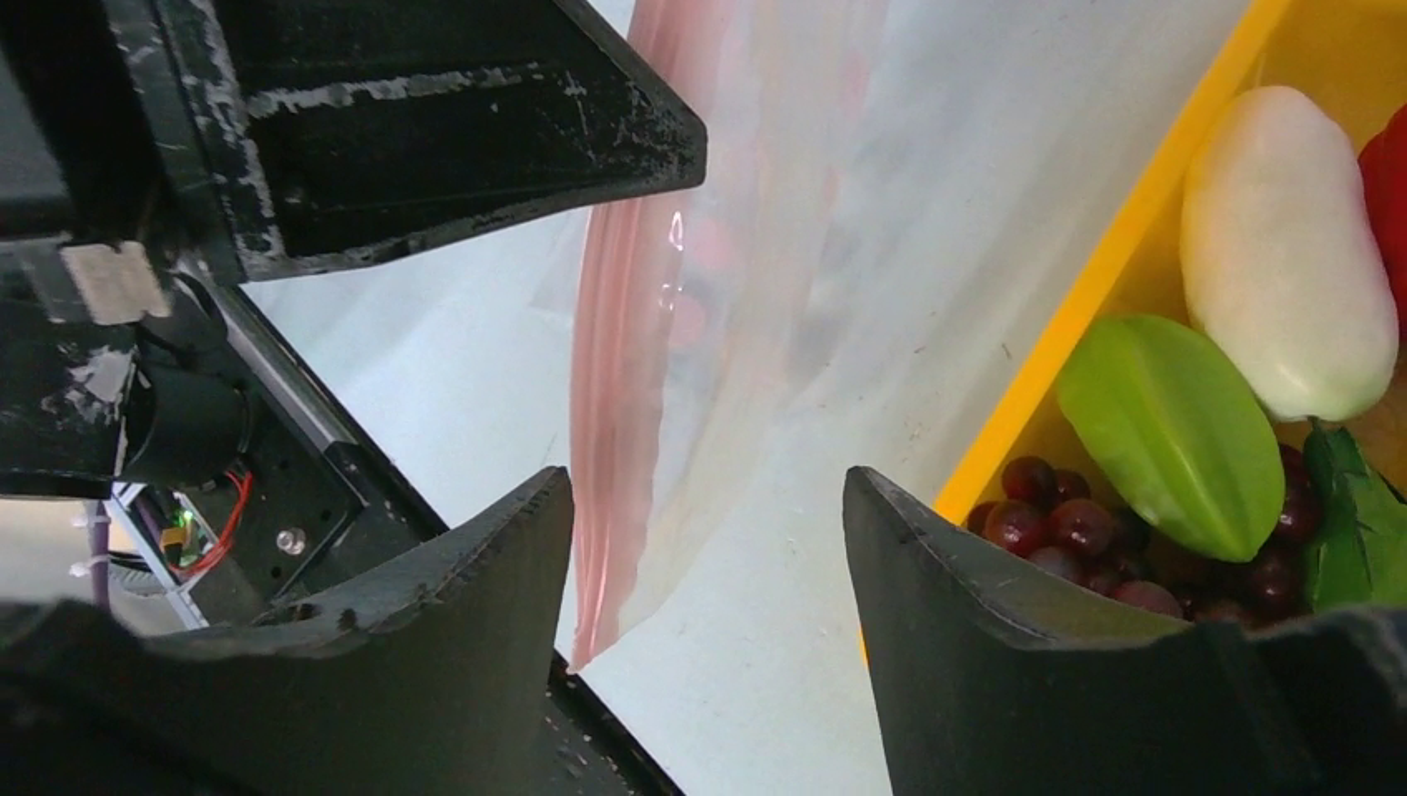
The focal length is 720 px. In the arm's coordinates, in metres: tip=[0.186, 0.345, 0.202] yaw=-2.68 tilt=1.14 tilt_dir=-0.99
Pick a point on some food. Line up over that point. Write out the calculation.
Food: pixel (1291, 307)
Where the gripper would land: (814, 532)
Error right in the picture ≈ 0.176 m
Error up in the picture ≈ 0.073 m
Picture right, in the arm's axes = (cos(yaw), sin(yaw)) = (cos(-2.68), sin(-2.68)) = (-0.895, -0.445)
Picture up, in the arm's axes = (-sin(yaw), cos(yaw)) = (0.445, -0.895)
Move = error right × picture right + error up × picture up = 0.176 × (-0.895, -0.445) + 0.073 × (0.445, -0.895) = (-0.125, -0.144) m
New position = tip + move = (0.186, 0.345) + (-0.125, -0.144) = (0.061, 0.201) m
Distance to move = √((-0.125)² + (-0.144)²) = 0.191 m
Lined up before the move (within 0.02 m)? 0.191 ≥ 0.02, so no
